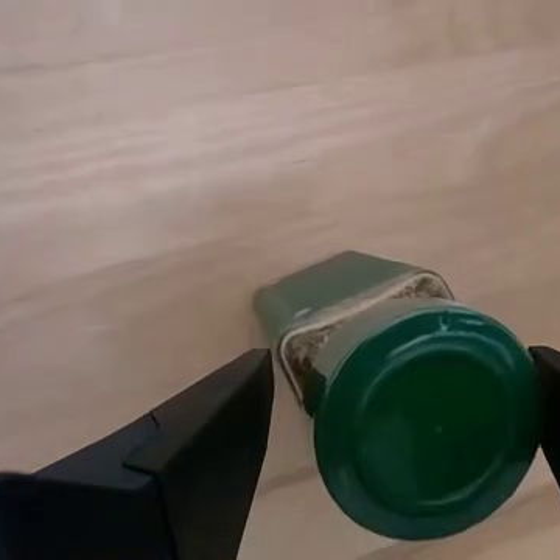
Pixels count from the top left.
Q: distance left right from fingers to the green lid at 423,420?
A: It comes to 0.3 cm right.
